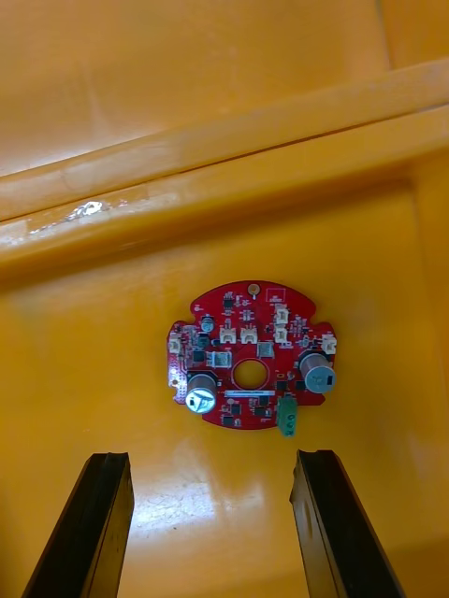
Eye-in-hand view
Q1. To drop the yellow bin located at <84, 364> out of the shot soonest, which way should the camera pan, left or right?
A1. right

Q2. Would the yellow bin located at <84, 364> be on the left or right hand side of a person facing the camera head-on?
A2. right

